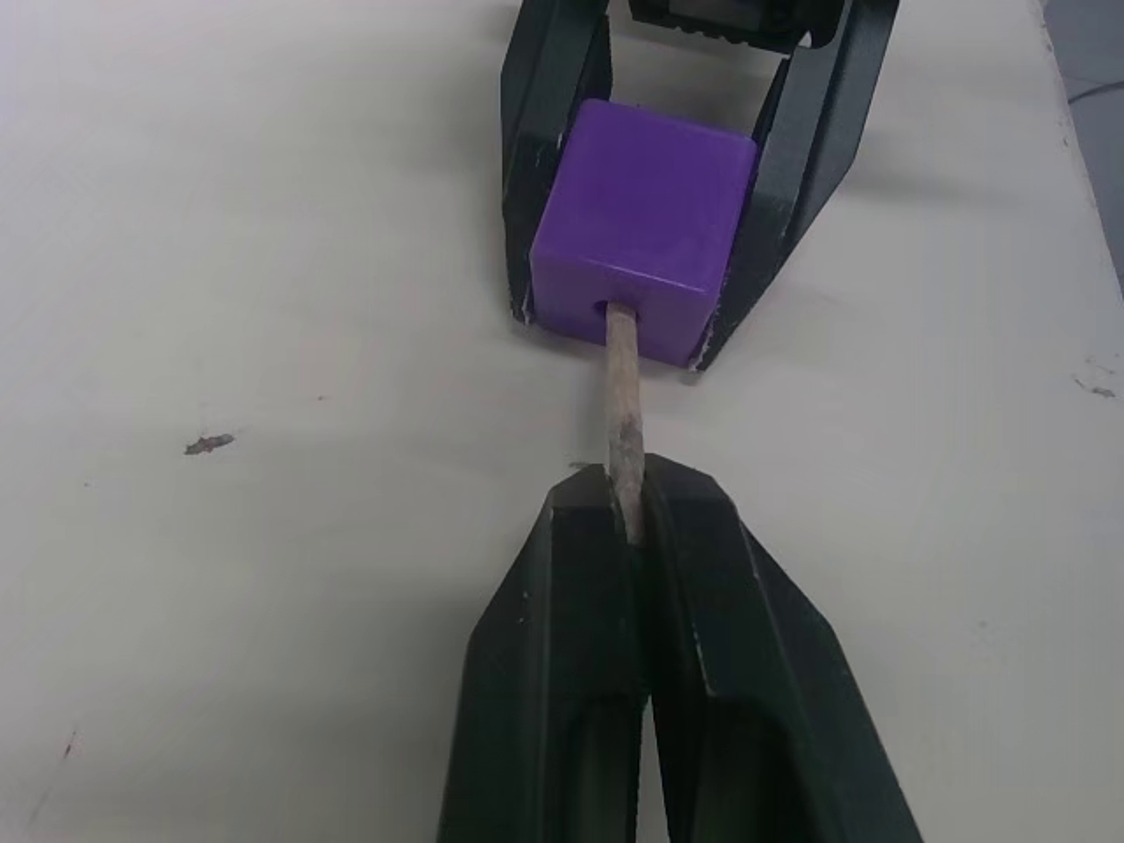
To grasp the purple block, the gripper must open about 0.029 metres.
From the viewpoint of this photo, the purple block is 0.109 metres away.
